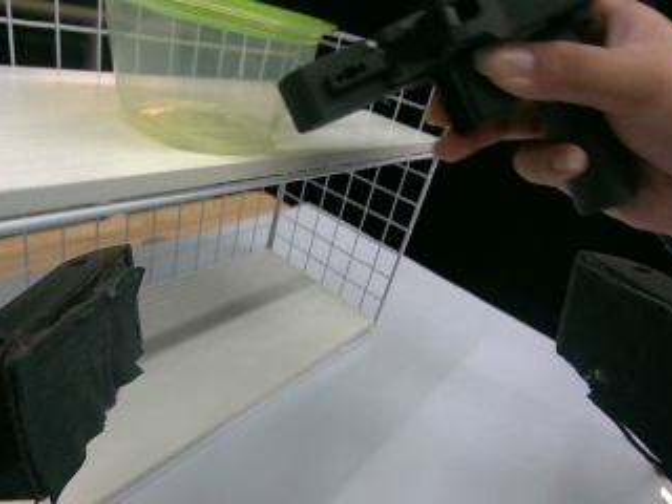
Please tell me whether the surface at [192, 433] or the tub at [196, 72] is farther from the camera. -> The surface at [192, 433]
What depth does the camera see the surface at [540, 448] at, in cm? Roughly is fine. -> 39 cm
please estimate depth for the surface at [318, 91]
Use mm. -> 187 mm
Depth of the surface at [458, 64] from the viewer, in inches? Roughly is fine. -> 8 in
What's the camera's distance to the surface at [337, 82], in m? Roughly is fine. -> 0.19 m
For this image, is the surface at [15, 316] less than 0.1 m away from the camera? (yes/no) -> Yes
